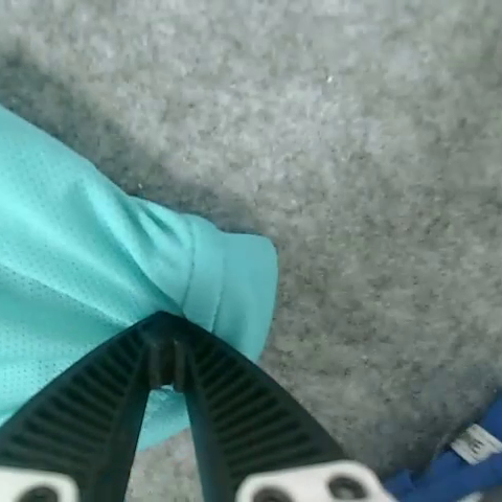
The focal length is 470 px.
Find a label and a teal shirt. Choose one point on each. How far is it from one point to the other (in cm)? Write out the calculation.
Label: at (478, 442), depth ≈ 13.4 cm
Teal shirt: at (19, 272), depth ≈ 11.5 cm
Offset across the image ≈ 13.2 cm
Depth offset = 13.4 - 11.5 = 1.9 cm
Total distance = √(offset across the image² + depth offset²) = √(13.2² + 1.9²) = 13.3 cm
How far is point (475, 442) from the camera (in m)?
0.14
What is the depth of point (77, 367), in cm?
10.4
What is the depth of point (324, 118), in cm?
11.1
